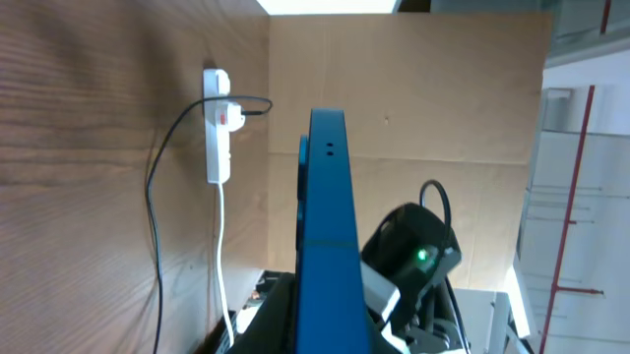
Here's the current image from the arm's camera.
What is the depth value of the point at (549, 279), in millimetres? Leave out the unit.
2957
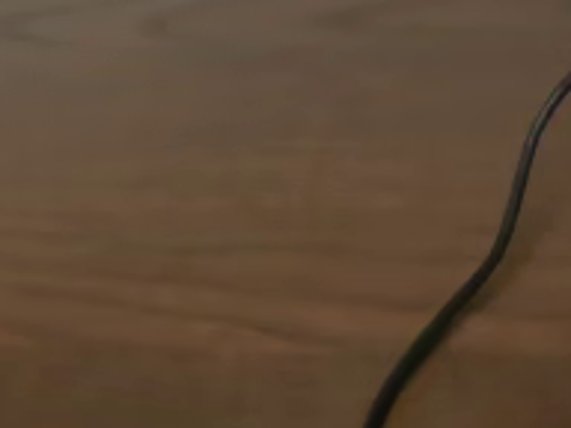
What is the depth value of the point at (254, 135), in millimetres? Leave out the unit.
452
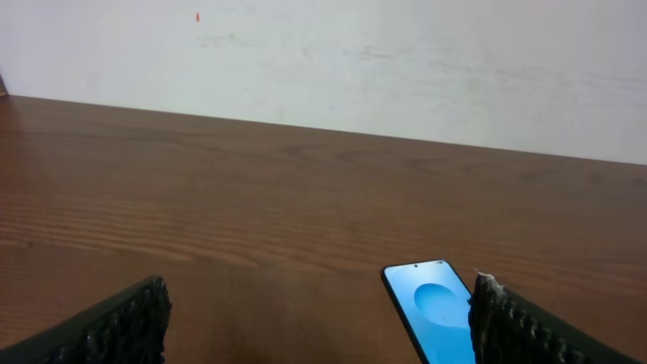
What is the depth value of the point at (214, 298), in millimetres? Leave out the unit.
279
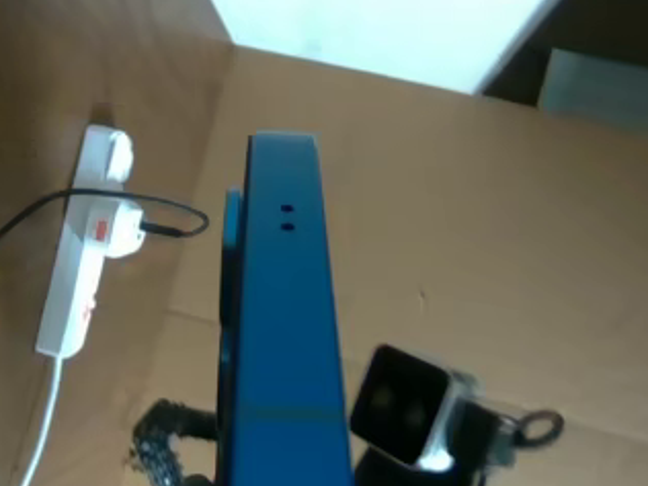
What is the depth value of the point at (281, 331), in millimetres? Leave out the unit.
83
